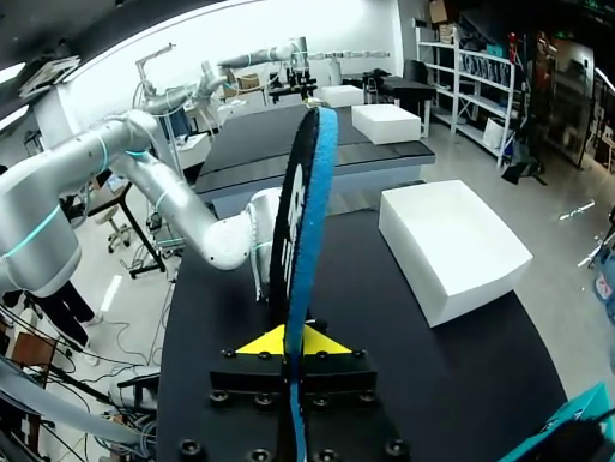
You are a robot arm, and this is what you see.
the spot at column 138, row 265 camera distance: 1.90 metres
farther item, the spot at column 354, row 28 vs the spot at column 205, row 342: the spot at column 354, row 28
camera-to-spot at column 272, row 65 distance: 3.48 metres
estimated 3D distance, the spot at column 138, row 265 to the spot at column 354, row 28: 4.77 metres
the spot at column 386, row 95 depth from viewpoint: 2.93 metres
